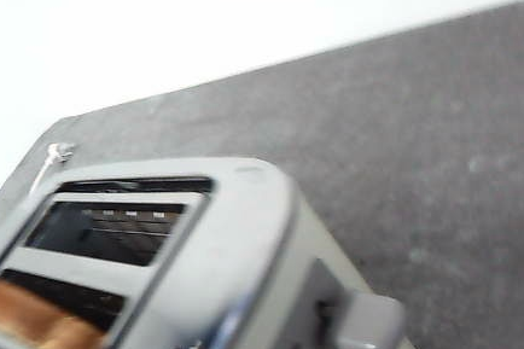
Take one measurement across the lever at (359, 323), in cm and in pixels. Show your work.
Real size ~ 2.7 cm
Opposite edges: (333, 316), (403, 336)
Apparent size = sqrt((403 - 333)**2 + (336 - 316)**2) = 73 px
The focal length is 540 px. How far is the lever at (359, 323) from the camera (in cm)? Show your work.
Depth = focal length * real size / apparent size = 540 * 2.7 / 73 = 20.0 cm
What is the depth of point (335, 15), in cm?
57.8
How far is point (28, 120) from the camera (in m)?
1.101
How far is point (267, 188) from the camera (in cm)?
22.6
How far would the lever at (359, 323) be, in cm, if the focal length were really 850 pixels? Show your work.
Depth = focal length * real size / apparent size = 850 * 2.7 / 73 = 31.4 cm
